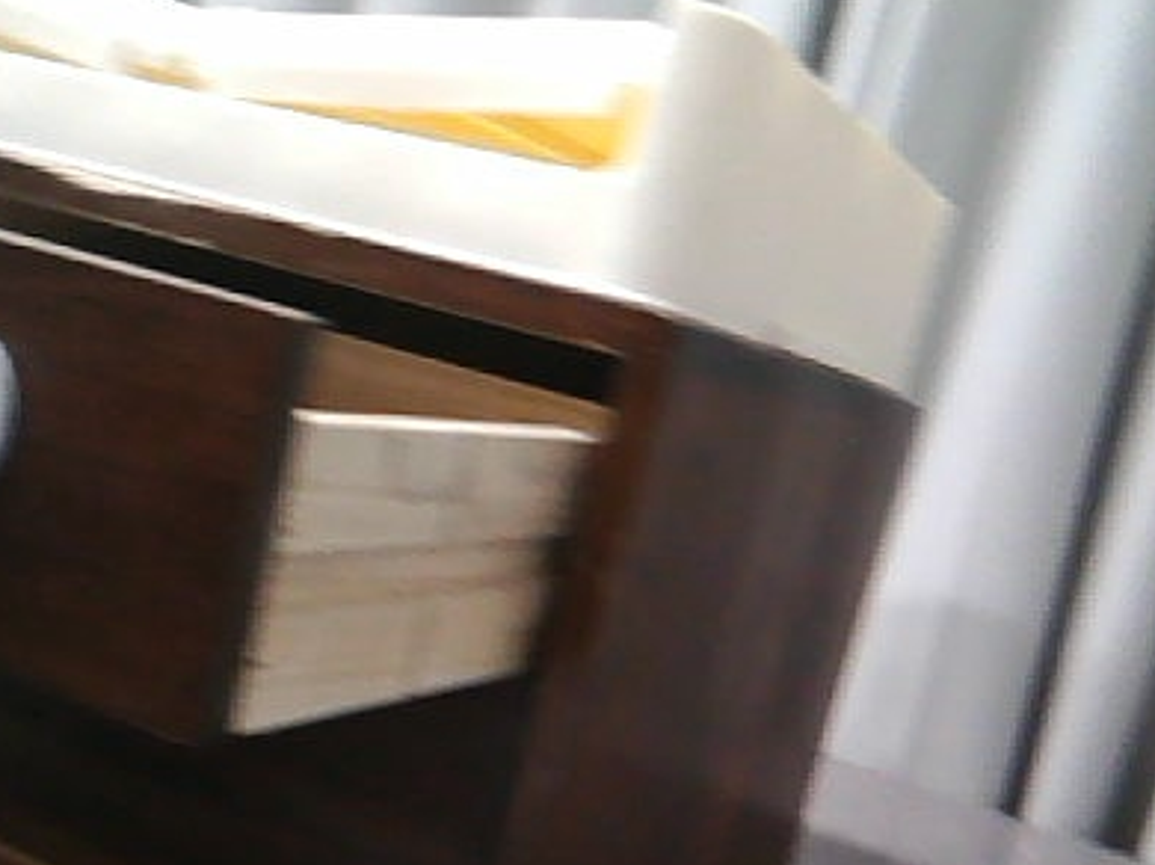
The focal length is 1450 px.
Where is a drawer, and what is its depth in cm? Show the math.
Location: (214, 511)
Edges: (58, 691), (183, 283)
Apparent span = sqrt((183 - 58)^2 + (691 - 283)^2) = 427 px
True span: about 8.1 cm
Distance from the camera = focal length * true span / apparent span = 1450 * 8.1 / 427 = 27.5 cm
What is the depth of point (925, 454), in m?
0.851
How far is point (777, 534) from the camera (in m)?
0.459
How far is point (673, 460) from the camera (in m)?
0.373
